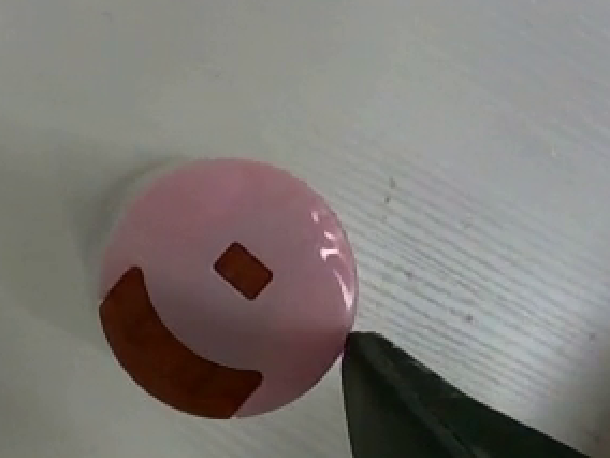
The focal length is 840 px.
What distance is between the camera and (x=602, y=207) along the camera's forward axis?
27.5 centimetres

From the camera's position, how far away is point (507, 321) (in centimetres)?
26.9

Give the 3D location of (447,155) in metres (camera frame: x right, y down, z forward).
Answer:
(0.043, -0.022, 0.267)

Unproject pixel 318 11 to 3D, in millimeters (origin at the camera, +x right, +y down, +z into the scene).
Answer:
(4, -66, 260)

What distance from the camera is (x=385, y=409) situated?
0.117 m

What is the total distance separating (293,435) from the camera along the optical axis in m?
0.256

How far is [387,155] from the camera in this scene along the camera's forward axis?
10.36 inches

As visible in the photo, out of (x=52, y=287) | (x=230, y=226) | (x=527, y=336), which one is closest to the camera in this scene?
(x=230, y=226)

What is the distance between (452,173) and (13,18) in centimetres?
14.1

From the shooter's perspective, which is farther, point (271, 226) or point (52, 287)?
point (52, 287)

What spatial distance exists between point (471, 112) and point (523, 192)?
0.029 metres

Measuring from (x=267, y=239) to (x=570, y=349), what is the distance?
0.157 m

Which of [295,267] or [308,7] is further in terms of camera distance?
[308,7]

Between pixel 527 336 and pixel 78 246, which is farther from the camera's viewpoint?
pixel 527 336

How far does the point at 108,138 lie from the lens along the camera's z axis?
0.248 meters

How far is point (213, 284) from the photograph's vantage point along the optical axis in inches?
5.76

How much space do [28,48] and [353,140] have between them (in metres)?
0.102

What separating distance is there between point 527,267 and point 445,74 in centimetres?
6.5

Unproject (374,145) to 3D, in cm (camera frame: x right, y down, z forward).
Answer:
(2.0, -2.5, 26.2)

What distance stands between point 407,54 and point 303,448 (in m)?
0.124

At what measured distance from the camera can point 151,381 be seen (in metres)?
0.148

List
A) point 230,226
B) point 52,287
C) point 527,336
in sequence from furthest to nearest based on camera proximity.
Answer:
point 527,336 > point 52,287 > point 230,226

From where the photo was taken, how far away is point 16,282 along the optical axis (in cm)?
24.2
